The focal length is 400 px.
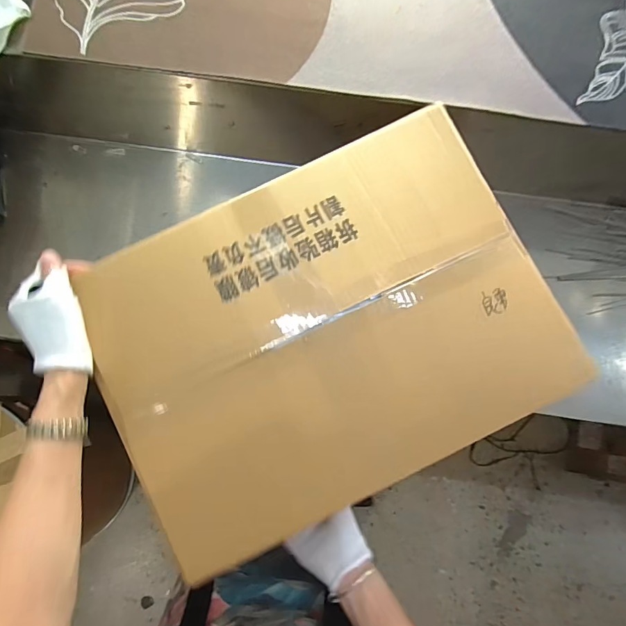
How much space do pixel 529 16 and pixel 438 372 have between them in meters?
0.41

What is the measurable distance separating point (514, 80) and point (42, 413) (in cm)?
57.5

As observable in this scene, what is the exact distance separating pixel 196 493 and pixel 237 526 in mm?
49

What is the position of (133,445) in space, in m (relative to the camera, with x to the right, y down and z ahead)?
(-0.172, 0.127, 0.345)

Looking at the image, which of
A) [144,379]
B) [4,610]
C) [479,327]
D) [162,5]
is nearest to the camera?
[4,610]

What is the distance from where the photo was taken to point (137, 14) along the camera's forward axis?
1.460ft

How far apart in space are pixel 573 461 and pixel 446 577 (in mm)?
528

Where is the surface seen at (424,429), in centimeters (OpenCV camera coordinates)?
(10.2, 11.5, 38.7)

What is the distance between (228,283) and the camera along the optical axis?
1.235 ft

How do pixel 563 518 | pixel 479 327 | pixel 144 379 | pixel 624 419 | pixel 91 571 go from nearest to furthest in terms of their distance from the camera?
pixel 144 379 → pixel 479 327 → pixel 624 419 → pixel 91 571 → pixel 563 518

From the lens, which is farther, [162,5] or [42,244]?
[42,244]

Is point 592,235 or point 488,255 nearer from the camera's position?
point 488,255

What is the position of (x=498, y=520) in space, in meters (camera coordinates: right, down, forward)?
(0.558, 0.653, 1.259)

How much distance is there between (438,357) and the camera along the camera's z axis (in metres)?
0.40

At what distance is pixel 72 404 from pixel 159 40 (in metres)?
0.40

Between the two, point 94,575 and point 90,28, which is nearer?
point 90,28

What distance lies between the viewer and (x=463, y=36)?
1.583ft

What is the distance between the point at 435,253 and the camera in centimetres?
40.5

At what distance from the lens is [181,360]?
354 mm

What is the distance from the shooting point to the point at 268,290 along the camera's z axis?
14.84 inches

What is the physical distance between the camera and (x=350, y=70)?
18.08 inches

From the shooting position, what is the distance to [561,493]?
1.29 meters

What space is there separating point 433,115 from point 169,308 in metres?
0.34
